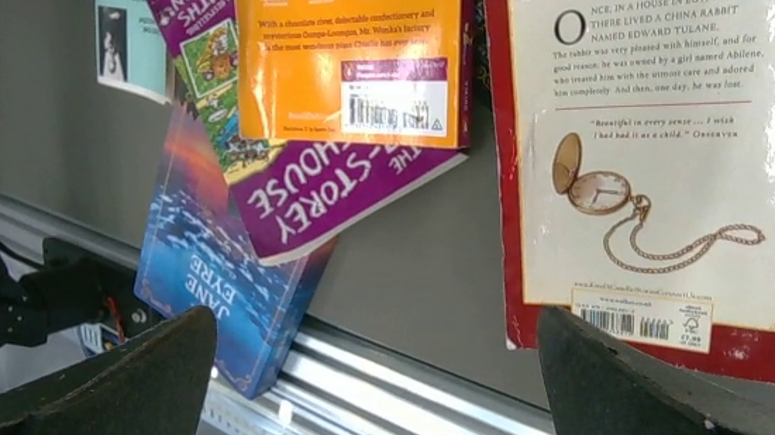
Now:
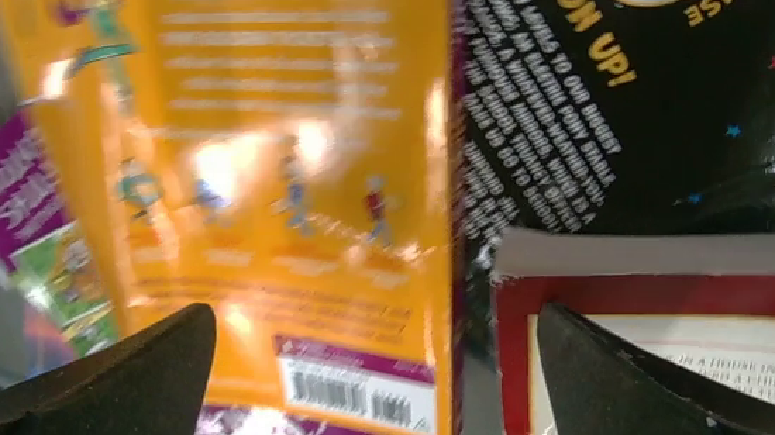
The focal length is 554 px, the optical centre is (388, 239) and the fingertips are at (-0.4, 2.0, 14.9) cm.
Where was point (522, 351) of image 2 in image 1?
[502, 9]
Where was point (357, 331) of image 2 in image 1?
[397, 41]
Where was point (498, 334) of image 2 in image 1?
out of view
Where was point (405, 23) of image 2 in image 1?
out of view
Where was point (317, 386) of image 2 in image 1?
[365, 108]
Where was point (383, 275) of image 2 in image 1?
out of view
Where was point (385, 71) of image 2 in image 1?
out of view
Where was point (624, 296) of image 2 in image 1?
out of view
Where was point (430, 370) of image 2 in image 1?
[444, 67]
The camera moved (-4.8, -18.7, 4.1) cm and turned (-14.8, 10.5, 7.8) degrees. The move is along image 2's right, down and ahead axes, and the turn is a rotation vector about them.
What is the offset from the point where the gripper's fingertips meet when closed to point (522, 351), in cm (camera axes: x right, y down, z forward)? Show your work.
Same point in image 1: (502, 9)
Lens distortion: small
With the camera's turn undone = (502, 9) rotated by (14.8, -10.5, -7.8) degrees = (361, -186)
Parallax in y = -186 - 351 = -537 px
Pixels from centre = -186 - 239 = -425 px
Depth = (focal length * move down - pixels from centre * move ahead) / parallax = (554 * (-18.7) - (-425) * 4.1) / (-537) = (-10359.8 - (-1742.5)) / (-537) = -8617.3 / (-537) = 16.0 cm
Right of the camera = (x - centre x) * depth / focal length = (522 - 388) * 16.0 / 554 = 3.9 cm
Down from the camera = (y - centre y) * depth / focal length = (351 - 239) * 16.0 / 554 = 3.2 cm
From the fingertips = (right, down, depth) - fingertips = (3.9, 3.2, 16.0) - (-0.4, 2.0, 14.9) = (4.3, 1.2, 1.1) cm
Would the fingertips close on that exact spot? maybe
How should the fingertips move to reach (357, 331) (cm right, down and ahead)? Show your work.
Same point in image 1: (397, 41)
Lens distortion: small
With the camera's turn undone = (397, 41) rotated by (14.8, -10.5, -7.8) degrees = (246, -139)
Parallax in y = -139 - 331 = -470 px
Pixels from centre = -139 - 239 = -378 px
Depth = (focal length * move down - pixels from centre * move ahead) / parallax = (554 * (-18.7) - (-378) * 4.1) / (-470) = (-10359.8 - (-1549.8)) / (-470) = -8810 / (-470) = 18.7 cm
Right of the camera = (x - centre x) * depth / focal length = (357 - 388) * 18.7 / 554 = -1.0 cm
Down from the camera = (y - centre y) * depth / focal length = (331 - 239) * 18.7 / 554 = 3.1 cm
From the fingertips = (right, down, depth) - fingertips = (-1.0, 3.1, 18.7) - (-0.4, 2.0, 14.9) = (-0.6, 1.1, 3.8) cm
Would the fingertips close on that exact spot? no
